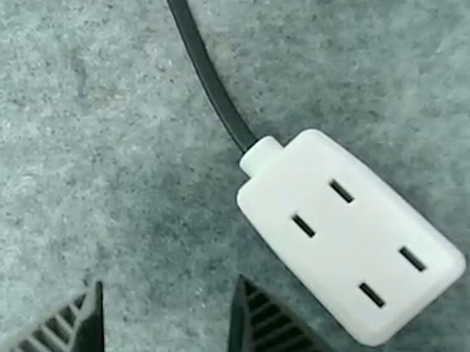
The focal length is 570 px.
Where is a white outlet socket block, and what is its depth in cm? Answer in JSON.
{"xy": [374, 262], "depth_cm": 12.9}
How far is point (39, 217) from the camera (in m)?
0.17
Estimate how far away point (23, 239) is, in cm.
17.4
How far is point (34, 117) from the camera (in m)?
0.18
